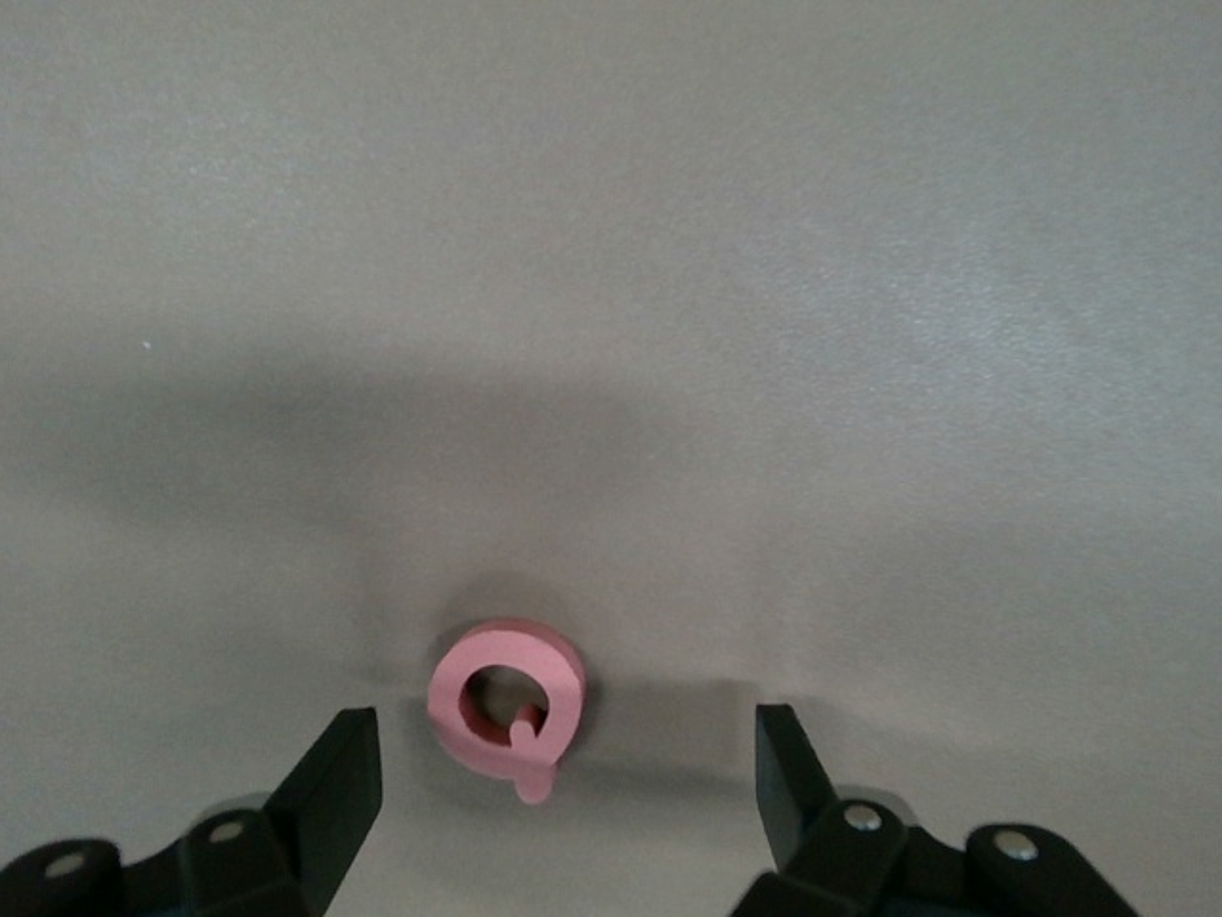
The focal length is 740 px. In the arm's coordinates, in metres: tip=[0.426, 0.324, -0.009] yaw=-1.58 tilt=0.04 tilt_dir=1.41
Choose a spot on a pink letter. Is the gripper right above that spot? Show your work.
Pink letter: at (508, 705)
Where the gripper would land: (566, 730)
Offset right in the image: about -0.012 m
Offset up in the image: about 0.007 m
Image right, in the arm's axes = (cos(yaw), sin(yaw)) = (cos(-1.58), sin(-1.58)) = (-0.009, -1.000)
Image up, in the arm's axes = (-sin(yaw), cos(yaw)) = (1.000, -0.009)
Move = offset right * image right + offset up * image up = -0.012 * (-0.009, -1.000) + 0.007 * (1.000, -0.009) = (0.007, 0.012) m
Target = tip + move = (0.426, 0.324) + (0.007, 0.012) = (0.433, 0.336) m
Length of the move = sqrt(0.007^2 + 0.012^2) = 0.014 m
Lined up (within 0.02 m)? 0.014 < 0.02, so yes
